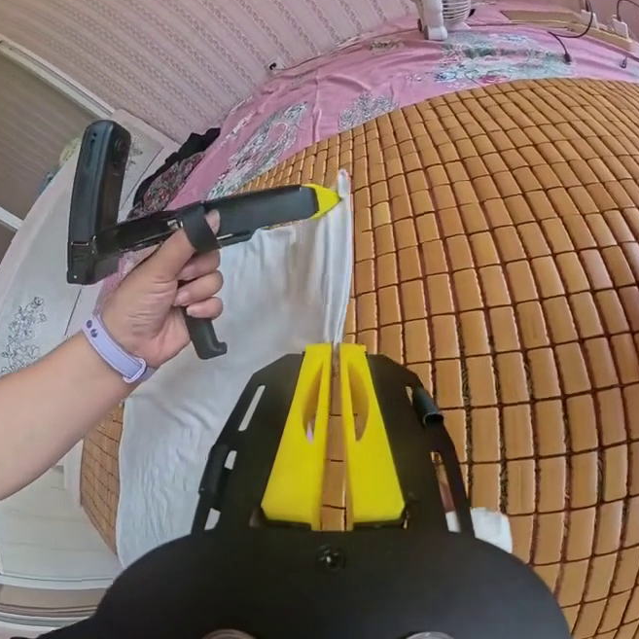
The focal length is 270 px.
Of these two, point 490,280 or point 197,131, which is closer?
point 490,280

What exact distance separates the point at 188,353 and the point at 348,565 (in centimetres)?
44.9

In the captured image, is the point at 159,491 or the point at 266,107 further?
the point at 266,107

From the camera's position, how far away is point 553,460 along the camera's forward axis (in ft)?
0.428

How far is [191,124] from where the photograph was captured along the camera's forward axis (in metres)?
1.467

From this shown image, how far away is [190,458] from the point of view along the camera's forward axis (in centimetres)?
32.5

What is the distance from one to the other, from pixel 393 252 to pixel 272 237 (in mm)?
205

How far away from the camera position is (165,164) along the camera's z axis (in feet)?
3.889

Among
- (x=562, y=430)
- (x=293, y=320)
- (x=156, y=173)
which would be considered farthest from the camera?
(x=156, y=173)

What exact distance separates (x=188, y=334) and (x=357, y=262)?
196 mm

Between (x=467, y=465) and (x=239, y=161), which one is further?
(x=239, y=161)

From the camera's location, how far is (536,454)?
0.459 ft

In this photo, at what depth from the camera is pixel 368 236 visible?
0.311 meters

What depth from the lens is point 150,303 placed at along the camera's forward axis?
167 millimetres

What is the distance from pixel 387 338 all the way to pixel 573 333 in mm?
164

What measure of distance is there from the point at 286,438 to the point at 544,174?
0.355m

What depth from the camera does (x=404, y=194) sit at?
1.010 feet

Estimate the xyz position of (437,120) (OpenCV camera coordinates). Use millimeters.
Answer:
(178, -316, 339)

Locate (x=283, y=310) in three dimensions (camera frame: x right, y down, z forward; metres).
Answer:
(-0.045, -0.011, 0.338)

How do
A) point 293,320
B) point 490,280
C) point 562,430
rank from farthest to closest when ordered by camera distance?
point 293,320, point 490,280, point 562,430

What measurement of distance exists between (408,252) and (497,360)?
0.141 m

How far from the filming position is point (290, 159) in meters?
0.515

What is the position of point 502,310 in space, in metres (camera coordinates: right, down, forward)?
(0.154, -0.010, 0.198)
